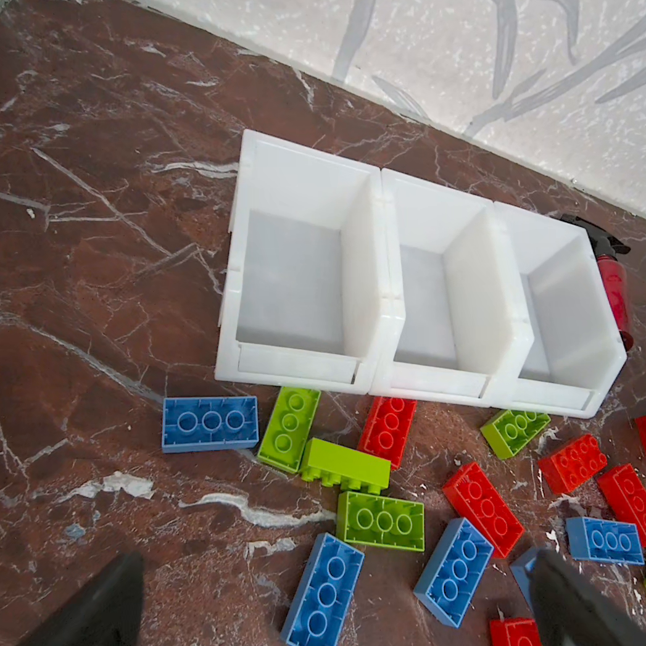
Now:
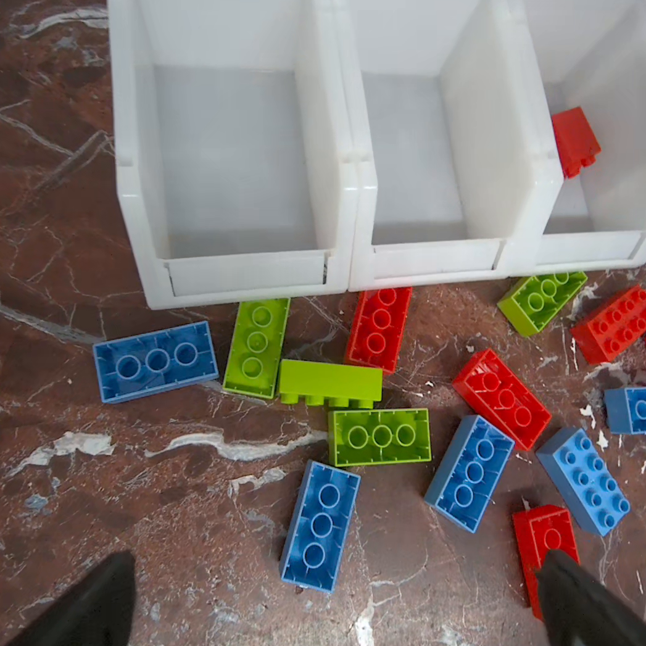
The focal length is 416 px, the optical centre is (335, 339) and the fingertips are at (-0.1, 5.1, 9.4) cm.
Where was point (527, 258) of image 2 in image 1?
[506, 394]
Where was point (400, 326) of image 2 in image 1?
[405, 430]
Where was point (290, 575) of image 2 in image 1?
[294, 640]
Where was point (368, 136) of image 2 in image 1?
[401, 283]
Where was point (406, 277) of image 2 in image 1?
[414, 391]
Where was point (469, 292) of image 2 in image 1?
[458, 415]
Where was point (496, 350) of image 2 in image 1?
[479, 465]
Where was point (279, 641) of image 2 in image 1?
out of view
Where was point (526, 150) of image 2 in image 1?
[508, 314]
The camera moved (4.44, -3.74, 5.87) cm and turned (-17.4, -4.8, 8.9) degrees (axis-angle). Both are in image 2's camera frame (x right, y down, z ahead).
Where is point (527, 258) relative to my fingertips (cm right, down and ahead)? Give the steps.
Same point in image 1: (506, 394)
Lens distortion: small, but non-square pixels can throw off triangulation
Depth: about 28.9 cm
Right of the camera: about 13.4 cm
Down from the camera: about -5.3 cm
Offset = (right, down, depth) - fingertips = (13.4, -5.3, 28.9) - (-0.1, 5.1, 9.4) = (13.5, -10.4, 19.5) cm
Between the fingers? no
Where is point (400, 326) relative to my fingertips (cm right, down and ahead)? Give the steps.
Same point in image 1: (405, 430)
Lens distortion: small
Without the rotation = (405, 430) rotated by (17.4, 4.8, -8.9) degrees = (444, 288)
Parallax in x = 444 - 400 = 44 px
Pixels from centre = 444 - 335 = 109 px
Depth = (focal length * move right - pixels from centre * move ahead) / parallax = (416 * 4.44 - 109 * 5.87) / 44 = (1847.04 - 639.83) / 44 = 1207.21 / 44 = 27.4 cm
Right of the camera = (x - centre x) * depth / focal length = (400 - 335) * 27.4 / 416 = 4.3 cm
Down from the camera = (y - centre y) * depth / focal length = (326 - 339) * 27.4 / 416 = -0.9 cm
Offset = (right, down, depth) - fingertips = (4.3, -0.9, 27.4) - (-0.1, 5.1, 9.4) = (4.4, -6.0, 18.0) cm
Between the fingers? no
